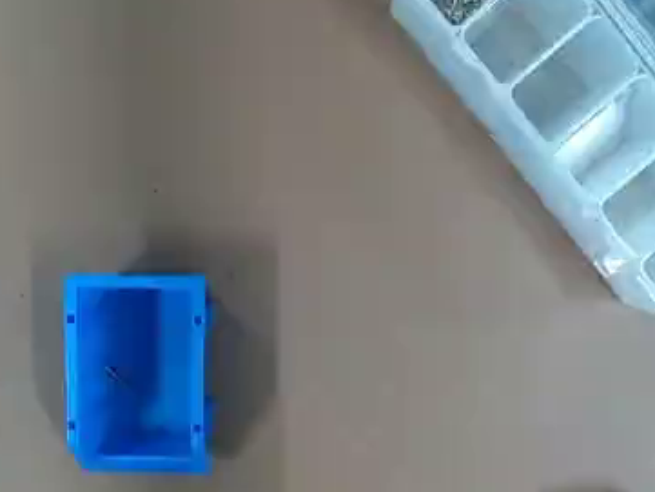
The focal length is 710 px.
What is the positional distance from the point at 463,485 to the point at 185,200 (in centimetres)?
36.5

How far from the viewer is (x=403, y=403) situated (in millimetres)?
637

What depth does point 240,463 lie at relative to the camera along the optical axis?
0.63 meters

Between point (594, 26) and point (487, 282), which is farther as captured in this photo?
point (487, 282)

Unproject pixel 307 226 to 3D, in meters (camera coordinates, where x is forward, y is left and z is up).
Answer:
(0.631, 0.018, 0.017)

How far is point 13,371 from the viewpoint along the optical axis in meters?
0.62

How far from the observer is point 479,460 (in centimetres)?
64.1

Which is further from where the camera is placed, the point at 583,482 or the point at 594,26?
the point at 583,482

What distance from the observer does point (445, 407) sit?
2.095 feet

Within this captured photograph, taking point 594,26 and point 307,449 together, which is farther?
point 307,449

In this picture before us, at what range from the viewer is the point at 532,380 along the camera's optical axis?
0.64 m

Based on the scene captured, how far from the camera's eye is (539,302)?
639mm

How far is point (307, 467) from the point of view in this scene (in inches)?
25.03

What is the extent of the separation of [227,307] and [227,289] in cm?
1.6

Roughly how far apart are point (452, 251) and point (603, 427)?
0.707 ft

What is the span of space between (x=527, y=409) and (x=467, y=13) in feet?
1.16

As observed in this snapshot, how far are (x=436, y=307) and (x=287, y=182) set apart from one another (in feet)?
0.57

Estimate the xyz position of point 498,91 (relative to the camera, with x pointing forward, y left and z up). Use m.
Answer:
(0.546, -0.127, 0.115)

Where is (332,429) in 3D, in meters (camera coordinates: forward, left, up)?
(0.636, -0.005, -0.169)

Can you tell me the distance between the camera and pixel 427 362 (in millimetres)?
637

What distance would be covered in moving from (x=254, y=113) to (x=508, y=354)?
31.4 centimetres
